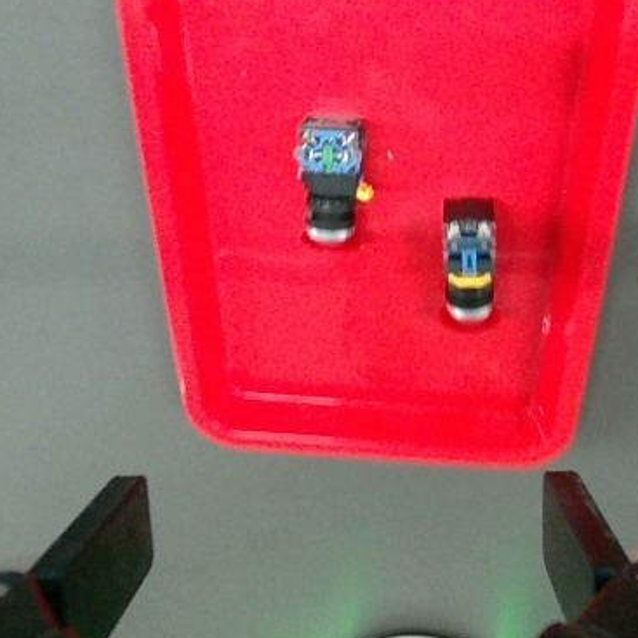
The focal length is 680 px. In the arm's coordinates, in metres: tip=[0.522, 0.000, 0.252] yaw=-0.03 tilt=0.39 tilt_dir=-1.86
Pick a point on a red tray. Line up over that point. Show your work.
Red tray: pixel (487, 51)
Spot straight below the gripper: (417, 172)
Offset right in the image ≈ 0.039 m
Offset up in the image ≈ 0.069 m
Image right, in the arm's axes = (cos(yaw), sin(yaw)) = (cos(-0.03), sin(-0.03)) = (1.000, -0.030)
Image up, in the arm's axes = (-sin(yaw), cos(yaw)) = (0.030, 1.000)
Move = offset right × image right + offset up × image up = 0.039 × (1.000, -0.030) + 0.069 × (0.030, 1.000) = (0.041, 0.068) m
New position = tip + move = (0.522, 0.000) + (0.041, 0.068) = (0.563, 0.068) m
Length of the move = √(0.041² + 0.068²) = 0.079 m
Lined up already (within 0.02 m)? 0.079 ≥ 0.02, so no
